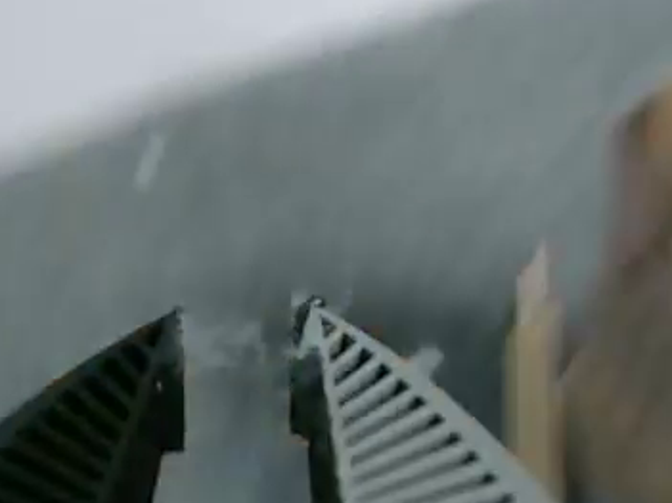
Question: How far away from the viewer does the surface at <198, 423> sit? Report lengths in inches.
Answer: The camera is 14 in from the surface at <198, 423>.

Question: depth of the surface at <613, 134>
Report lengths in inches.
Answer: Estimated at 17 in.

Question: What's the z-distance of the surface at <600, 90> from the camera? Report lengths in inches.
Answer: Depth: 18 in.

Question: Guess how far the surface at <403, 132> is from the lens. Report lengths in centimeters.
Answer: 44 cm or so.

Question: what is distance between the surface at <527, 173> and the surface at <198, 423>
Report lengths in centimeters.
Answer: roughly 19 cm

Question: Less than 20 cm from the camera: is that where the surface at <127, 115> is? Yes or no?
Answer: No.

